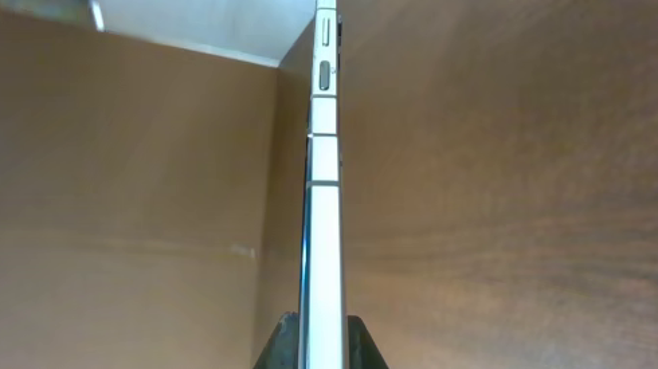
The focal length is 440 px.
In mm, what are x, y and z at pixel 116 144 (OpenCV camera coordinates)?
(-418, -79, 853)

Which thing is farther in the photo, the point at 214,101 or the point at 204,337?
the point at 214,101

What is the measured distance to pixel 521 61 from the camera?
290 millimetres

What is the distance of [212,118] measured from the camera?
920 millimetres

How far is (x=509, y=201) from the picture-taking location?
0.285m

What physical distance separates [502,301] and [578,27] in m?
0.174

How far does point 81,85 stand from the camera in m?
0.849

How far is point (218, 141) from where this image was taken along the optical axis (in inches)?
36.12

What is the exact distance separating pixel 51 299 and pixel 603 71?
2.925ft

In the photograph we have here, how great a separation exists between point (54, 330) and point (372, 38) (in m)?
0.744

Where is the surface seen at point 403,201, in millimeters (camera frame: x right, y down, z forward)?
(70, 16, 410)

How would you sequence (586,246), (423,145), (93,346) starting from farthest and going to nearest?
(93,346)
(423,145)
(586,246)

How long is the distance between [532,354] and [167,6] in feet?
2.536

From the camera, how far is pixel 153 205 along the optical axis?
0.860m

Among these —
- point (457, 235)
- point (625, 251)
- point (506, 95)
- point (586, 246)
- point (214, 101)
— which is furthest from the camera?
point (214, 101)

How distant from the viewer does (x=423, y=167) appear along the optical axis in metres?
0.385

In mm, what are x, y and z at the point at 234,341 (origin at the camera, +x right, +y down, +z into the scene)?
(-189, 313, 875)

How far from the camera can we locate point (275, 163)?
34.73 inches

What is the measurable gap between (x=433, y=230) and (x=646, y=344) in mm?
177

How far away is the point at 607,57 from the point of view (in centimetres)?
23.2

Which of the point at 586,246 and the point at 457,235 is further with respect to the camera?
the point at 457,235

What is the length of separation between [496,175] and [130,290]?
748 millimetres

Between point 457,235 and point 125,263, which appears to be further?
point 125,263
